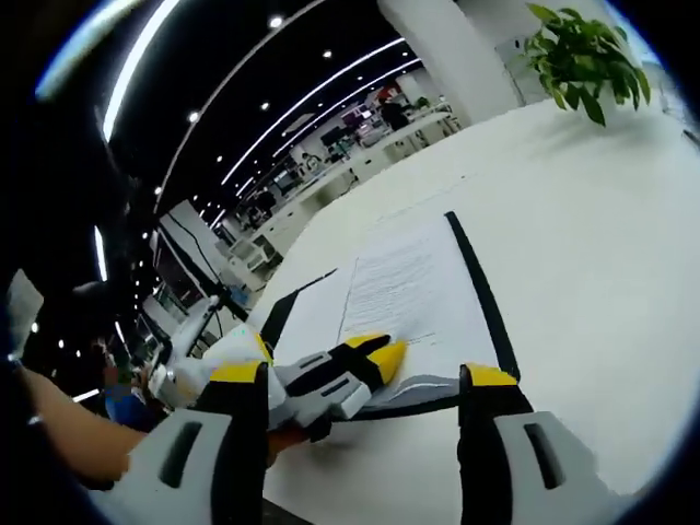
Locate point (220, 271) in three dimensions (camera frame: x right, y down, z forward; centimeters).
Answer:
(-274.6, 7.3, 398.4)

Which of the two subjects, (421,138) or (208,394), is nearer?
(208,394)

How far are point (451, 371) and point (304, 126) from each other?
6.565 m

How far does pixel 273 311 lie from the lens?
21.98 inches

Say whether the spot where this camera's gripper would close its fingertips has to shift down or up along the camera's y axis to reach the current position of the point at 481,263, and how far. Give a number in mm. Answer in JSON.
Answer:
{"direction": "up", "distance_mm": 68}

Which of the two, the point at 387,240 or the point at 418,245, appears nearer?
the point at 418,245

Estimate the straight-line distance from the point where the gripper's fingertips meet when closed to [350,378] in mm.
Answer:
64

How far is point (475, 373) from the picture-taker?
12.5 centimetres

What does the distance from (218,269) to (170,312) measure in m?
2.174

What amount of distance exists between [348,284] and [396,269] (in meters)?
0.098

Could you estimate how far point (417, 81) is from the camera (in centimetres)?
468.0

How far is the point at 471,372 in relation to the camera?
0.128 m

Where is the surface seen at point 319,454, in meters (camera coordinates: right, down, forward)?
(-0.042, 0.197, 0.183)

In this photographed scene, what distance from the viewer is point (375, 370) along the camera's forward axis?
18.7 cm

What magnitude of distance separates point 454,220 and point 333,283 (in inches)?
9.81

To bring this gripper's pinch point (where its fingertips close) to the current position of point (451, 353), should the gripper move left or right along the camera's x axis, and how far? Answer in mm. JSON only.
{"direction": "right", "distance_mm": 77}

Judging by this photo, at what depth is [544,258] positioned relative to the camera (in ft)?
0.626

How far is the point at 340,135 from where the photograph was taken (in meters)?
5.029

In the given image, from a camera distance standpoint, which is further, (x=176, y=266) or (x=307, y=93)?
(x=307, y=93)

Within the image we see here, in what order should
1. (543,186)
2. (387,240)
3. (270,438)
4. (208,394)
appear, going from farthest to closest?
1. (387,240)
2. (543,186)
3. (270,438)
4. (208,394)

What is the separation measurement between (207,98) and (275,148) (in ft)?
11.910

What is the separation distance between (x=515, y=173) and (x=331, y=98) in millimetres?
6624

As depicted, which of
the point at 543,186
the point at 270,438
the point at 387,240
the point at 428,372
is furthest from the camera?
the point at 387,240

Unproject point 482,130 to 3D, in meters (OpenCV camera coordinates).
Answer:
(0.467, -0.520, 0.669)

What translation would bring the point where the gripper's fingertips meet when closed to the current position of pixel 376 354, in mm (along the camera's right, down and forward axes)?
(12, 19, 79)

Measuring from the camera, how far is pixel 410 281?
296mm

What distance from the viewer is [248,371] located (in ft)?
0.411
